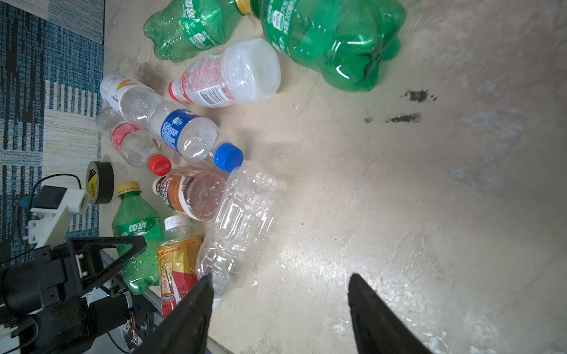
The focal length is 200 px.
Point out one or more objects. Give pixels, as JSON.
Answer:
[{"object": "clear bottle", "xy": [239, 220]}]

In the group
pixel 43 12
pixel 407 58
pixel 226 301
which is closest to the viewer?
pixel 407 58

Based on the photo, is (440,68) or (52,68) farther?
(52,68)

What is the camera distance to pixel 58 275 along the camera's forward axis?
0.227 meters

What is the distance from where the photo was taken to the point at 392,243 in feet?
0.549

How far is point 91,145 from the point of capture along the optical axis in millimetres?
604

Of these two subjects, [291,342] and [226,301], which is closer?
[291,342]

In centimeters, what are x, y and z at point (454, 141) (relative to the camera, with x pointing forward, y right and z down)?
(14.6, 12.8, -2.3)

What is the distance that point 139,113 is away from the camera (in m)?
0.307

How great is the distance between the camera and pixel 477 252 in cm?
13.9

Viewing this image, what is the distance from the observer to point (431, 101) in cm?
15.3

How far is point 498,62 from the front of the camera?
0.440 feet

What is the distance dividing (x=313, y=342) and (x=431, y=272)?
135 mm

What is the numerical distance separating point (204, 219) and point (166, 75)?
0.283m

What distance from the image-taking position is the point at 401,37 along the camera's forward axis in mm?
164

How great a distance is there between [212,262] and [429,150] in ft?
0.710

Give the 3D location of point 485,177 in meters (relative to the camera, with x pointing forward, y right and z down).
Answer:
(0.137, 0.141, 0.002)

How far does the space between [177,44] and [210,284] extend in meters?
0.295
